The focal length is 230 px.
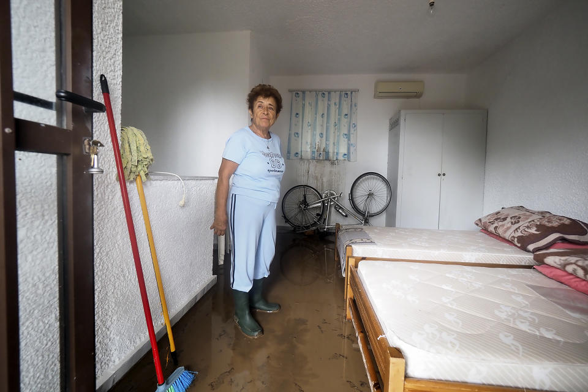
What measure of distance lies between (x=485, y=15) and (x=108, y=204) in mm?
3528

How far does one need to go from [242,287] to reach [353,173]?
3.11 metres

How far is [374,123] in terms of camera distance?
3.92 m

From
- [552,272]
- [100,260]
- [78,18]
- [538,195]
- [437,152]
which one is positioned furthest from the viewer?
[437,152]

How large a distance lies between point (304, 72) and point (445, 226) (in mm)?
3218

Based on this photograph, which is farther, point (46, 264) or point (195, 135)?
point (195, 135)

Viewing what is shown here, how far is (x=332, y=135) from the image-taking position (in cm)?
398

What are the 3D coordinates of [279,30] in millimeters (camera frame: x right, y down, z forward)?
(-167, -1912, 2699)

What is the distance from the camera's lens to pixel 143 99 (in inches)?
119

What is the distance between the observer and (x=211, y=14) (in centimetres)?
244

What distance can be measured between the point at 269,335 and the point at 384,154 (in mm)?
3434

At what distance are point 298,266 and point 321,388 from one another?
1453mm

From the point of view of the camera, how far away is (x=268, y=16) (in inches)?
96.7

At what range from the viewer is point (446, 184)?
3289 mm

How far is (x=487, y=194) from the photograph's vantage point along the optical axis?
313 centimetres

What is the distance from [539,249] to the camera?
4.84 ft

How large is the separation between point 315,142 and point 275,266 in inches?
92.4

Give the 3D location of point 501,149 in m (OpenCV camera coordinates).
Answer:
(2.55, -0.57, 2.86)

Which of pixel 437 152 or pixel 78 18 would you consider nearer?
pixel 78 18

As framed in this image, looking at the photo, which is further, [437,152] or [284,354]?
[437,152]

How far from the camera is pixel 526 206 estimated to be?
7.94 feet

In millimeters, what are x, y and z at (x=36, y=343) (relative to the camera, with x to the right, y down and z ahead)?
(-787, 450, 712)

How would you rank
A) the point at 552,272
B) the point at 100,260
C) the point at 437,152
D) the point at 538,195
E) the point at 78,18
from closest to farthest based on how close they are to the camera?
1. the point at 78,18
2. the point at 100,260
3. the point at 552,272
4. the point at 538,195
5. the point at 437,152
